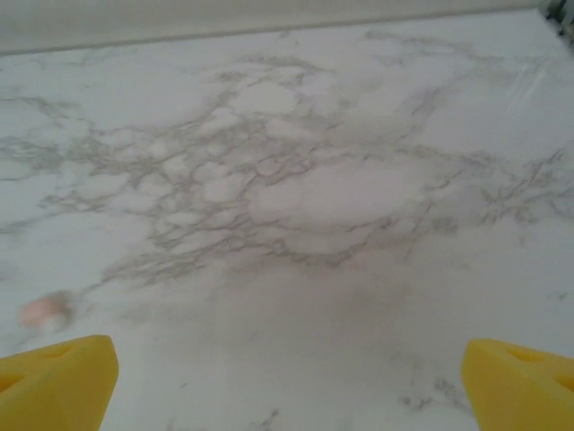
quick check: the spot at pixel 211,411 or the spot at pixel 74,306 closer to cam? spot at pixel 211,411
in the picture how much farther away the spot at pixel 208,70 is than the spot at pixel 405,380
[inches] 6.0
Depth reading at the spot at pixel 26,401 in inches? 2.5
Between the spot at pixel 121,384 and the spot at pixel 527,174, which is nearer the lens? spot at pixel 121,384
